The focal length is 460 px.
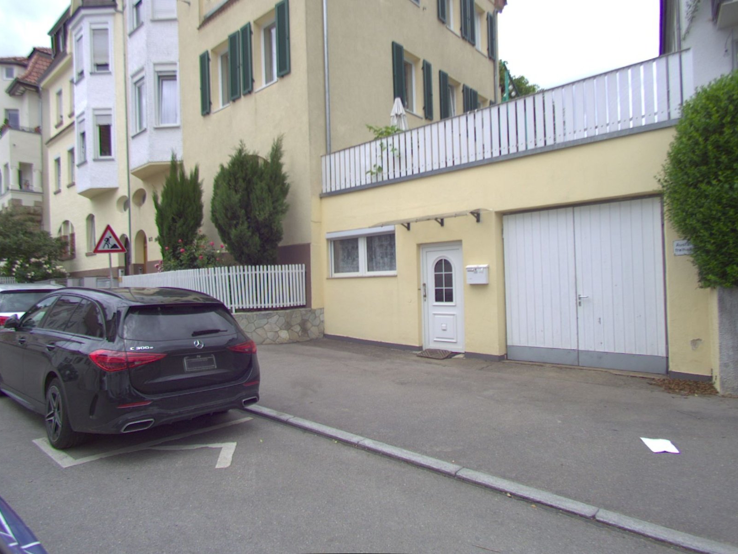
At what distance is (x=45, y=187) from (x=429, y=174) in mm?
26296

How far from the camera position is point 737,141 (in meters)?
4.98

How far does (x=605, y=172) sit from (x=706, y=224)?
171 centimetres

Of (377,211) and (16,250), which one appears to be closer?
(377,211)

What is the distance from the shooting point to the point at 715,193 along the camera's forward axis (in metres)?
5.18

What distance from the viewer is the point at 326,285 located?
10.3m

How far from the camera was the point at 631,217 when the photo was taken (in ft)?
21.8

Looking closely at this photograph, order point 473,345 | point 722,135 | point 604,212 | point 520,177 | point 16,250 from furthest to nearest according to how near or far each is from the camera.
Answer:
1. point 16,250
2. point 473,345
3. point 520,177
4. point 604,212
5. point 722,135

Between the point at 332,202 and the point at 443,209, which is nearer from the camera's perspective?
the point at 443,209

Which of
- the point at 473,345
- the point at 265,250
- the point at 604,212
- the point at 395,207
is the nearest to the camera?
the point at 604,212

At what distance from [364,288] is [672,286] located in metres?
5.33

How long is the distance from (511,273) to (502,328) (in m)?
0.89

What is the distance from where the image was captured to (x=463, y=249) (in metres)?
8.21

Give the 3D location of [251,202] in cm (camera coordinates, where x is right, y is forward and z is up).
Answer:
(-249, 966, 153)

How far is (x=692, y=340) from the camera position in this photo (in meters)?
6.05

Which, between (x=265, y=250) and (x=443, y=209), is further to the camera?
(x=265, y=250)

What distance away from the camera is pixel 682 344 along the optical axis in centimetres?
611

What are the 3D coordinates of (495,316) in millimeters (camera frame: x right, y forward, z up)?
(2118, 7759, -639)

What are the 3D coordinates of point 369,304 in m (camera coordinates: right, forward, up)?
(0.00, 9.51, -0.55)

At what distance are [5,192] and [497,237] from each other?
2865 cm

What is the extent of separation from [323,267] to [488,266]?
4.01m

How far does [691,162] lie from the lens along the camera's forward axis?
546cm

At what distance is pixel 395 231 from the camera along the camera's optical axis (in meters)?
9.07
